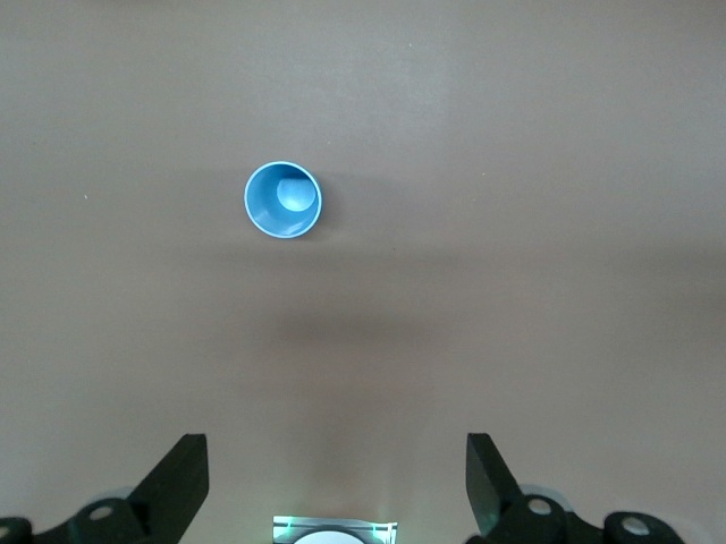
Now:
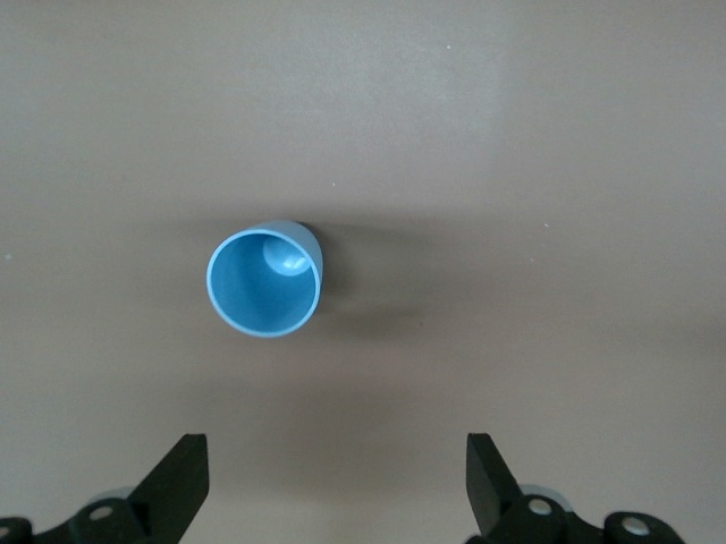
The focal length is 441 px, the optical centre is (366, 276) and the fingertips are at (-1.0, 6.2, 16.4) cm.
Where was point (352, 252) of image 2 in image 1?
[343, 193]
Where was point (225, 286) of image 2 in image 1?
[255, 203]
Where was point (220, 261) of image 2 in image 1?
[254, 184]
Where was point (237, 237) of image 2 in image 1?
[267, 166]
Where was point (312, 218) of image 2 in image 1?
[314, 167]
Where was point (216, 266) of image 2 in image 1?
[250, 187]
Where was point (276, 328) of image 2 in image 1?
[288, 232]
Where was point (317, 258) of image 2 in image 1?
[319, 188]
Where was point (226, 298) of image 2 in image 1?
[256, 211]
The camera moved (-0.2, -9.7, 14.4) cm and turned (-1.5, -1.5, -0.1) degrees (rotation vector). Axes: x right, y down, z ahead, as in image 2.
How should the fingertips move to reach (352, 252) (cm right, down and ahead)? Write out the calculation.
Match in image 1: (343, 193)
Lens distortion: small
With the camera's turn undone = (343, 193) rotated by (1.5, 1.5, 0.1) degrees = (355, 181)
Parallax in y = 181 − 252 = -71 px
Pixels from centre = 181 − 276 = -95 px
Depth = (focal length × move down − pixels from centre × move ahead) ÷ parallax = (441 × (-9.7) − (-95) × 14.4) ÷ (-71) = (-4277.7 − (-1368)) ÷ (-71) = -2909.7 ÷ (-71) = 41.0 cm
Right of the camera = (x − centre x) × depth ÷ focal length = (352 − 366) × 41.0 ÷ 441 = -1.3 cm
Down from the camera = (y − centre y) × depth ÷ focal length = (252 − 276) × 41.0 ÷ 441 = -2.2 cm
Offset = (right, down, depth) − fingertips = (-1.3, -2.2, 41.0) − (-1.0, 6.2, 16.4) = (-0.3, -8.4, 24.6) cm
Would the fingertips close on that exact spot? no
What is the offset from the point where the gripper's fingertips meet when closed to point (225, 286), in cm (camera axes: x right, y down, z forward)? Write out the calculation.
Match in image 1: (255, 203)
Lens distortion: small
With the camera's turn undone = (255, 203) rotated by (1.5, 1.5, 0.1) degrees = (267, 191)
Parallax in y = 191 − 286 = -95 px
Pixels from centre = 191 − 276 = -85 px
Depth = (focal length × move down − pixels from centre × move ahead) ÷ parallax = (441 × (-9.7) − (-85) × 14.4) ÷ (-95) = (-4277.7 − (-1224)) ÷ (-95) = -3053.7 ÷ (-95) = 32.1 cm
Right of the camera = (x − centre x) × depth ÷ focal length = (225 − 366) × 32.1 ÷ 441 = -10.3 cm
Down from the camera = (y − centre y) × depth ÷ focal length = (286 − 276) × 32.1 ÷ 441 = 0.7 cm
Offset = (right, down, depth) − fingertips = (-10.3, 0.7, 32.1) − (-1.0, 6.2, 16.4) = (-9.3, -5.5, 15.7) cm
Would the fingertips close on that exact spot? no
